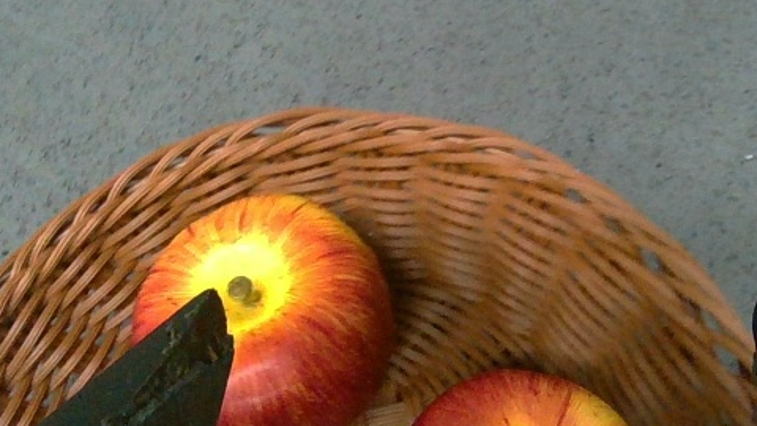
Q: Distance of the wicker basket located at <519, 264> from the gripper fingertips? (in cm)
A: 10.2 centimeters
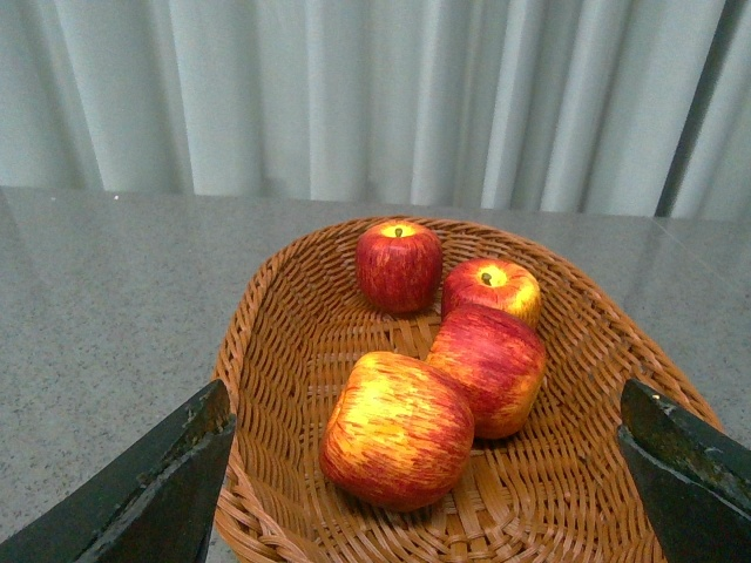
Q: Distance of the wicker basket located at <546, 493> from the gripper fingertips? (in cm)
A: 17.9 centimeters
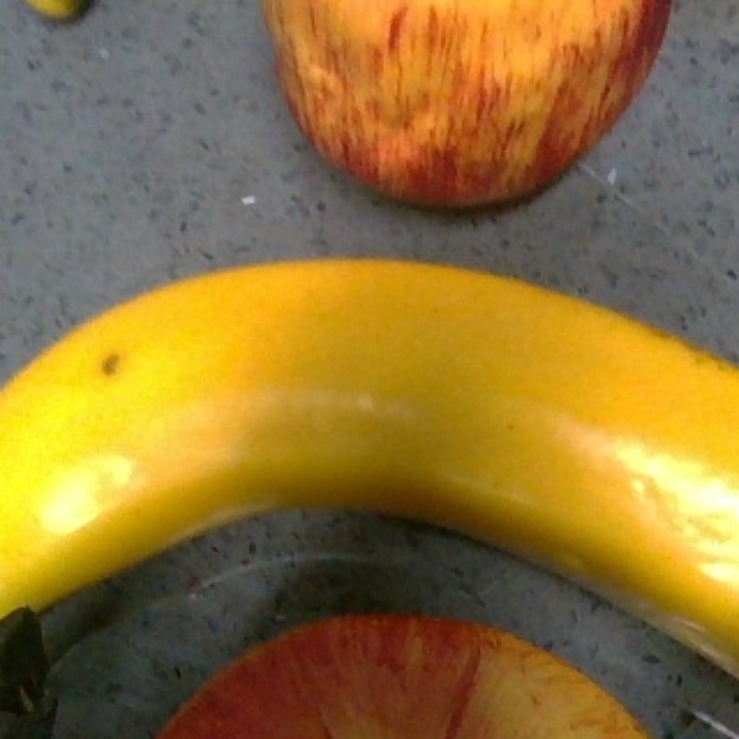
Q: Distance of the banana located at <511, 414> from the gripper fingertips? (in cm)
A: 3.9 centimeters
